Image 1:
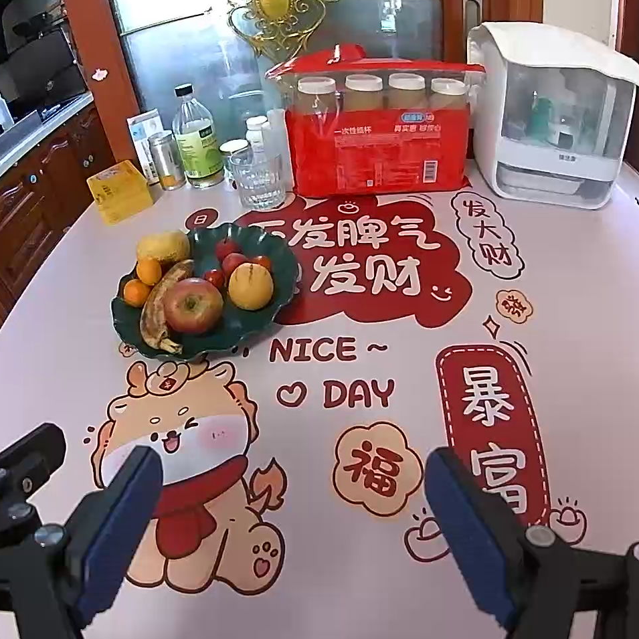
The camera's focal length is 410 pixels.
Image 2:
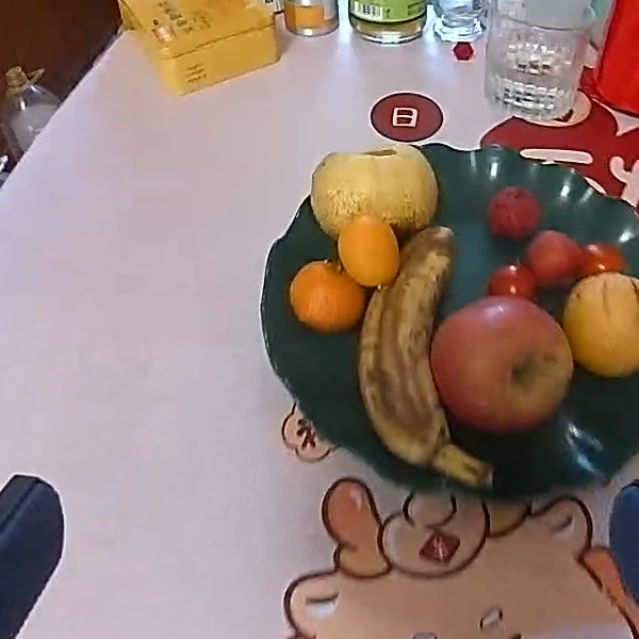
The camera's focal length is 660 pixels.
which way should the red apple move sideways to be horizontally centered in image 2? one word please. left
